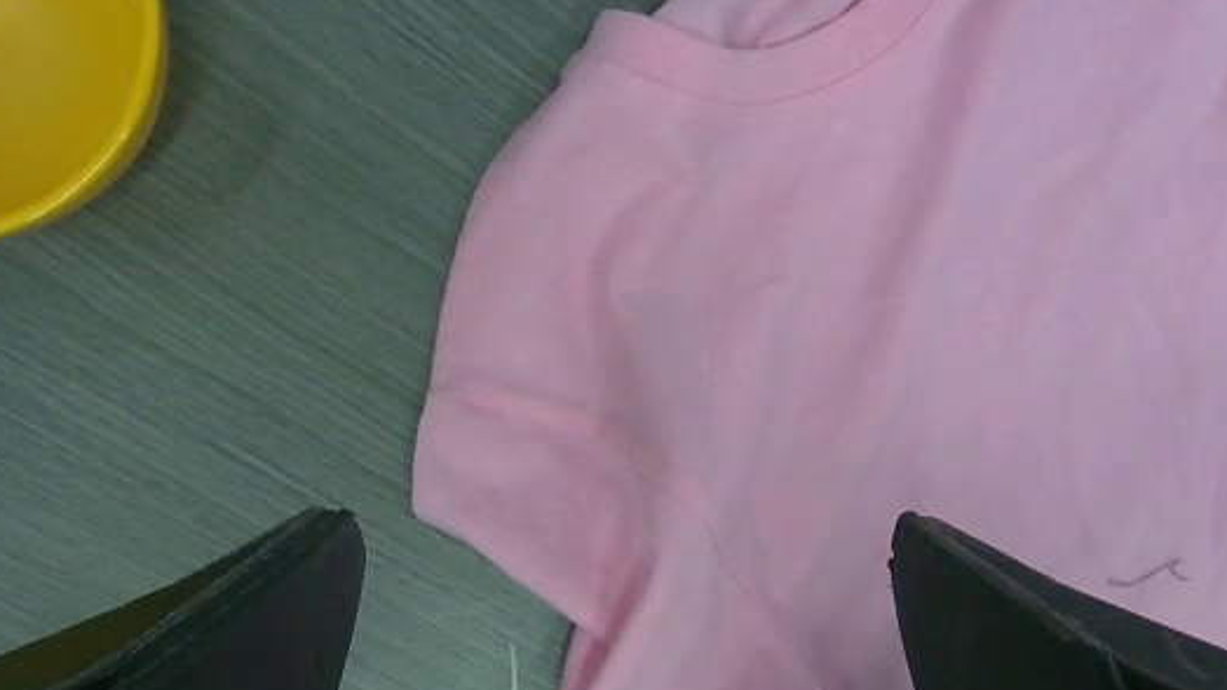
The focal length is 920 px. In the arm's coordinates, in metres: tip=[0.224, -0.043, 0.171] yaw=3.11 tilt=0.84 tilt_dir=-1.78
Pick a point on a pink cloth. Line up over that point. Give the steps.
Pink cloth: pixel (979, 214)
Spot straight below the gripper: (534, 459)
Error right in the picture ~ 0.156 m
Error up in the picture ~ 0.084 m
Picture right, in the arm's axes = (cos(yaw), sin(yaw)) = (cos(3.11), sin(3.11)) = (-1.000, 0.032)
Picture up, in the arm's axes = (-sin(yaw), cos(yaw)) = (-0.032, -1.000)
Move = error right * picture right + error up * picture up = 0.156 * (-1.000, 0.032) + 0.084 * (-0.032, -1.000) = (-0.159, -0.079) m
New position = tip + move = (0.224, -0.043) + (-0.159, -0.079) = (0.065, -0.122) m
Length of the move = sqrt((-0.159)**2 + (-0.079)**2) = 0.178 m
Lined up before the move (within 0.02 m)? 0.178 >= 0.02, so no
